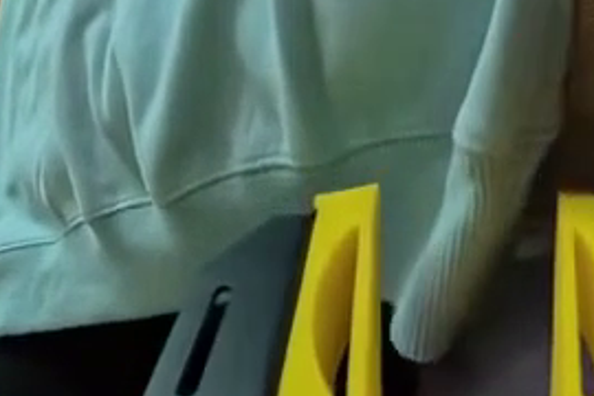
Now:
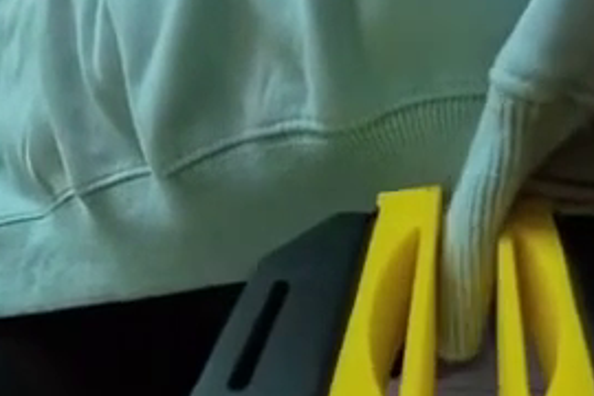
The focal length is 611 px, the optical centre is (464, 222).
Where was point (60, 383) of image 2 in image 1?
out of view
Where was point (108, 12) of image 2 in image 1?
[115, 57]
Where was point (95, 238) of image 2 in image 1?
[102, 261]
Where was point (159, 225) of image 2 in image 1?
[159, 249]
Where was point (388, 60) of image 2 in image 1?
[347, 106]
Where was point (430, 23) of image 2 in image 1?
[379, 75]
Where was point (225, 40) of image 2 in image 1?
[215, 87]
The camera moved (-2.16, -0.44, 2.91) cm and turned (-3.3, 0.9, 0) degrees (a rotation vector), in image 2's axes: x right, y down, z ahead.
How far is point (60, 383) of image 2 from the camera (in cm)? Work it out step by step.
Same point in image 1: out of view, so can't triangulate
Depth by eye: about 34.9 cm
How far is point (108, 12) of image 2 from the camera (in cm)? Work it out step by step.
Same point in image 1: (115, 57)
Lens distortion: too large to triangulate
Depth by eye: about 23.8 cm
